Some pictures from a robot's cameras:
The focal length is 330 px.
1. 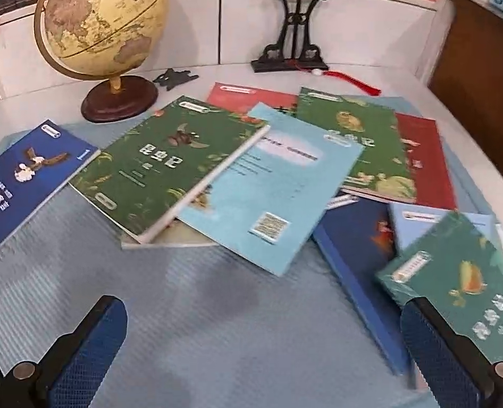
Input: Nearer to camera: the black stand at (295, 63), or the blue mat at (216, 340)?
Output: The blue mat sits closer.
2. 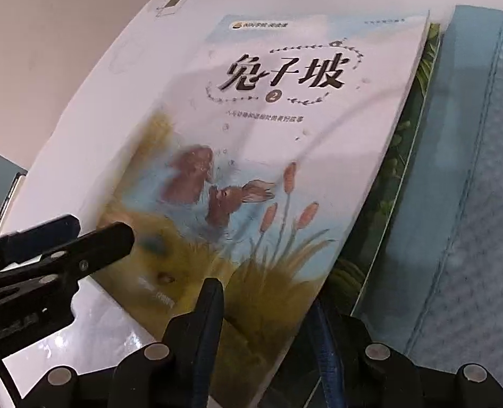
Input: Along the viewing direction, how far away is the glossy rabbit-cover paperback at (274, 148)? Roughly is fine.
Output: Approximately 159 mm.
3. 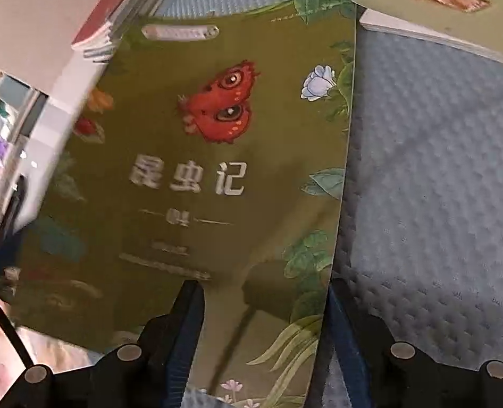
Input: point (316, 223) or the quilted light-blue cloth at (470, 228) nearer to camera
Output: The quilted light-blue cloth at (470, 228) is closer to the camera.
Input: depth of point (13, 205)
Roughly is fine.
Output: It's roughly 476 mm from the lens.
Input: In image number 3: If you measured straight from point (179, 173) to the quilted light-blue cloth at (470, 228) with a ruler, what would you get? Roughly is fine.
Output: They're about 124 mm apart.
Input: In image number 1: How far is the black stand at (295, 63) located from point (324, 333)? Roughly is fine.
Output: Estimated: 510 mm.
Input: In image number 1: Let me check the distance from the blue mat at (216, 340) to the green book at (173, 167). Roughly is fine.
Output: Best guess: 196 mm.
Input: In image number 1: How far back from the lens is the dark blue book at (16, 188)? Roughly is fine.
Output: It's 352 mm away.
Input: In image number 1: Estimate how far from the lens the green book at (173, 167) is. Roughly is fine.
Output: 364 mm.
